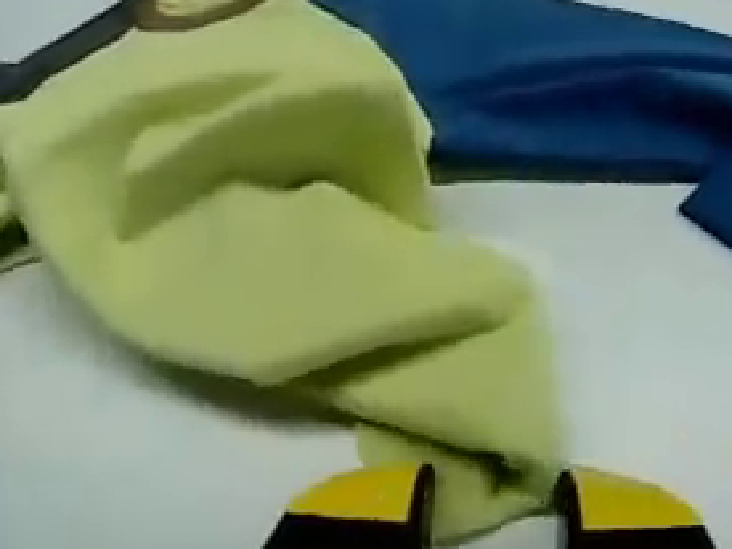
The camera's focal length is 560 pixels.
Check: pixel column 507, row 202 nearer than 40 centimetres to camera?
yes
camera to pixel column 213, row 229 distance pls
16.6 centimetres
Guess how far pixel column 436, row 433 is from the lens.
12.2 centimetres
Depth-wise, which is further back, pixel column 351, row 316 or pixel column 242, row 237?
pixel column 242, row 237
